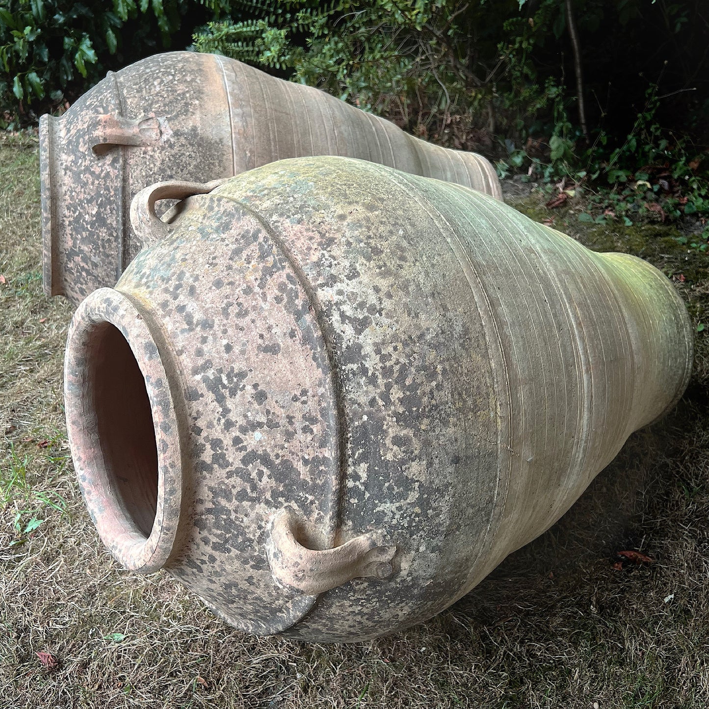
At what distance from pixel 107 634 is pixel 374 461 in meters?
1.73

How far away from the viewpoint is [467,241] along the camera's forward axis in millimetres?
1439

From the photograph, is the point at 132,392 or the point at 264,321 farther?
the point at 132,392

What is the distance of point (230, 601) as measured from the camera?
140cm

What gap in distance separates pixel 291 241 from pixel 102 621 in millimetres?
1878

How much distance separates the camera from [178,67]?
230 centimetres

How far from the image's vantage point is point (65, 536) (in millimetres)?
2654

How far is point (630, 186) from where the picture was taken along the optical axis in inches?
136

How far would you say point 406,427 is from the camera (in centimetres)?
122

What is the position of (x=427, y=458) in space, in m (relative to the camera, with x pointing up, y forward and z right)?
(-0.21, 1.23, 0.15)

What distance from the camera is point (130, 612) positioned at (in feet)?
7.86

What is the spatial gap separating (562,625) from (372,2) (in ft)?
12.3

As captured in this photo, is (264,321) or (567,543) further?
(567,543)

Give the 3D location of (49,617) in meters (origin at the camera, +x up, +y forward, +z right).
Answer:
(-1.03, 2.41, -1.20)

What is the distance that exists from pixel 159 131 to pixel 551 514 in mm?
1793

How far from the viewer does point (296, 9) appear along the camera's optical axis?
4535 mm

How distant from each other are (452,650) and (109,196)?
1951 mm

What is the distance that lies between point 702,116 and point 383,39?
2.01 metres

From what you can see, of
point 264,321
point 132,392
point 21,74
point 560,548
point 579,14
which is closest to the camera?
point 264,321

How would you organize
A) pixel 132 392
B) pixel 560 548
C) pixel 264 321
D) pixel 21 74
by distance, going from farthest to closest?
1. pixel 21 74
2. pixel 560 548
3. pixel 132 392
4. pixel 264 321

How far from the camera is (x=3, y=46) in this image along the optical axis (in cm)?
504

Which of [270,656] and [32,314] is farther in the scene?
[32,314]

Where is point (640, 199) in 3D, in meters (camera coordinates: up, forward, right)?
(0.84, 3.35, 1.56)
